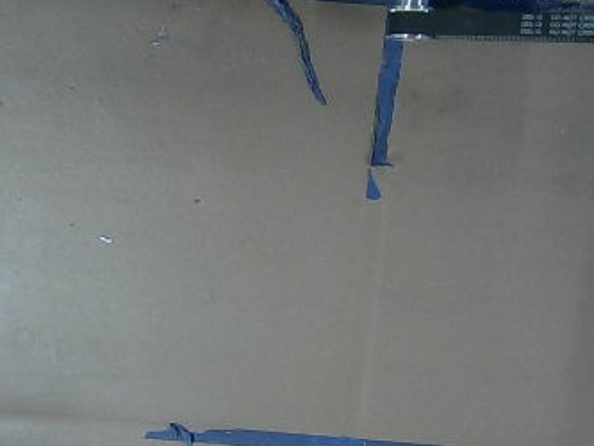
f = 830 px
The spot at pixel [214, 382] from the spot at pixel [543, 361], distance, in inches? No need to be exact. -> 7in
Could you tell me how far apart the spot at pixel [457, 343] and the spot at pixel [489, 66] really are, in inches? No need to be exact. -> 6in
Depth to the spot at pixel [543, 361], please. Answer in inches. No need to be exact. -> 18in
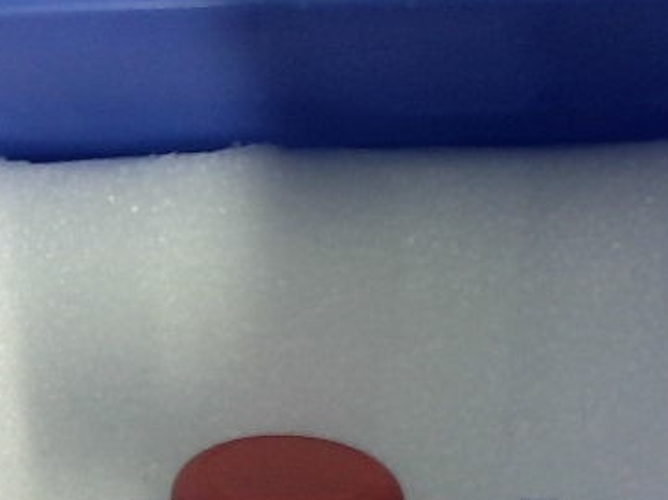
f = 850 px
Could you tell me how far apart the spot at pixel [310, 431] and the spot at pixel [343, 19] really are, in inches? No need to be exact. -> 3in
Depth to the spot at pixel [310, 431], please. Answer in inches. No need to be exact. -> 6in
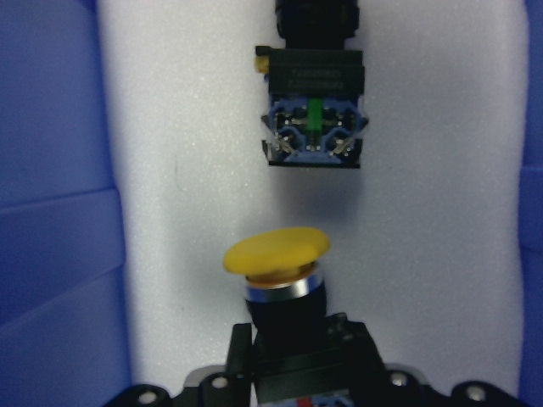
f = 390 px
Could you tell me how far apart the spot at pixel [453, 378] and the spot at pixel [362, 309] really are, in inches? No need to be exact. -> 2in
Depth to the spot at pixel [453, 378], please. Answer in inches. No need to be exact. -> 7in
